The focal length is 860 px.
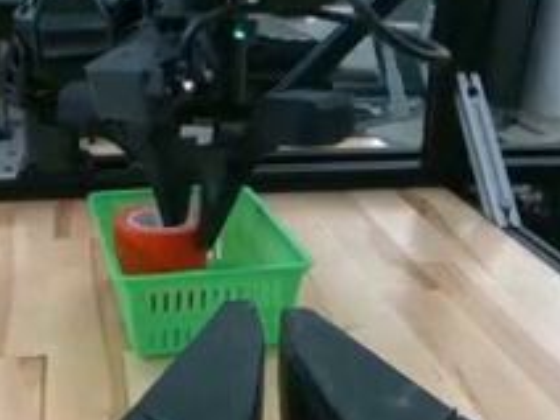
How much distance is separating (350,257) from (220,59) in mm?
239

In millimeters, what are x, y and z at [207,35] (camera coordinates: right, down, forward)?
(-41, -95, 466)

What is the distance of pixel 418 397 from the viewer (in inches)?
3.16

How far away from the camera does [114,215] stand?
0.615 metres

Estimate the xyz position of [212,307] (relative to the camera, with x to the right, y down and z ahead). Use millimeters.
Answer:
(-41, 57, 500)

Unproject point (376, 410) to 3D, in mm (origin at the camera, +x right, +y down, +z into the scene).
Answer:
(8, 18, 78)

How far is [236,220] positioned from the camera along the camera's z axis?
25.56 inches

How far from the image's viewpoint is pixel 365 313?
22.58 inches

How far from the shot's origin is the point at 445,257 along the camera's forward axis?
67.1 centimetres

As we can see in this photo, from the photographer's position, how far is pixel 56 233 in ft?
2.168

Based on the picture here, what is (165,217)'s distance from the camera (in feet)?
1.766

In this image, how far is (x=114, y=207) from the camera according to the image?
2.017 feet

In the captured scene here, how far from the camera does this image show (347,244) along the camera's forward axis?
684 mm
